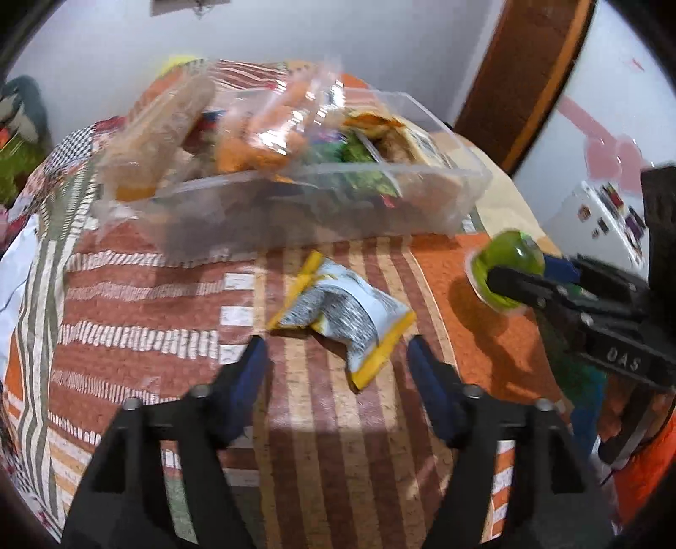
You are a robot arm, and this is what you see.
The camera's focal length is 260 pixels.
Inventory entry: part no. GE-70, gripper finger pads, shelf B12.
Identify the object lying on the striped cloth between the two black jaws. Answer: It is a small silver or white packet with yellow ends.
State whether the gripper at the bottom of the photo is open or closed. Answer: The gripper is open, with its two black jaws spread apart.
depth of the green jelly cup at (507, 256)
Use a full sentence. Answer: Relative to the camera, the green jelly cup at (507, 256) sits at a depth of 5.2 inches.
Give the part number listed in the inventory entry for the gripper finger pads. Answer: The part number listed is GE-70.
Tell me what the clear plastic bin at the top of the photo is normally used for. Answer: A clear plastic bin is normally used for storing and holding loose items together.
